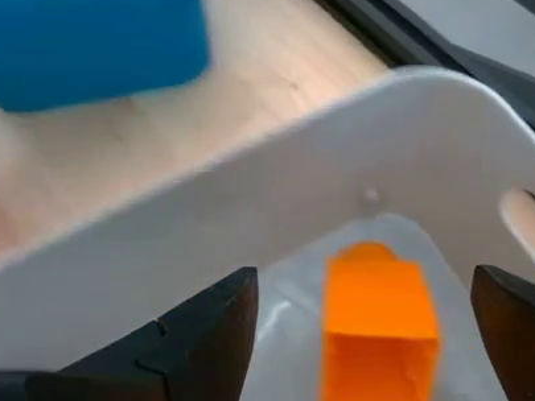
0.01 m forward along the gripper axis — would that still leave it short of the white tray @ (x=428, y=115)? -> yes
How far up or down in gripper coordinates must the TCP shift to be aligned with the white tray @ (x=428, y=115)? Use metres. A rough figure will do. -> up 0.04 m
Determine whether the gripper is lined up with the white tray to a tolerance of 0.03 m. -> no
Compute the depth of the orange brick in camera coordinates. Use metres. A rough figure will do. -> about 0.11 m
